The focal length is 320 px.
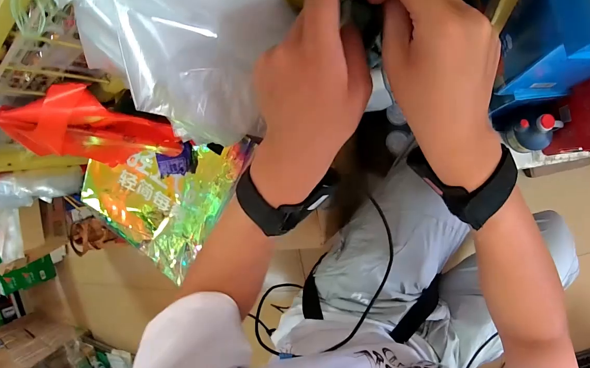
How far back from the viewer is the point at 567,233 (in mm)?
393

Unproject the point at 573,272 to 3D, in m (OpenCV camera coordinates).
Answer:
(0.495, 0.157, 0.394)

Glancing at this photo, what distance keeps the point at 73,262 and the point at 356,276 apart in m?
2.097

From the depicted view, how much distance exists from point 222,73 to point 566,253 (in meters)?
0.572

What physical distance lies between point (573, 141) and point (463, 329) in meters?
0.398

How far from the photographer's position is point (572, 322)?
60.2 cm

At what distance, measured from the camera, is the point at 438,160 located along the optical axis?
203 millimetres

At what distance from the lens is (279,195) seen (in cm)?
25.6

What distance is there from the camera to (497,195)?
0.636 ft

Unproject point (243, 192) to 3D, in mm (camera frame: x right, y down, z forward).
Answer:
(-45, 7, 275)

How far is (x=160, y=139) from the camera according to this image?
1.426ft

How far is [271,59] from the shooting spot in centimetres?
20.2

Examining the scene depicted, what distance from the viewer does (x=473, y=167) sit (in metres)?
0.193

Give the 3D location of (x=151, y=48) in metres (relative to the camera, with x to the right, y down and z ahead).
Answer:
(-0.101, -0.092, 0.189)

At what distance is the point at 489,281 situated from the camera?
0.745 feet
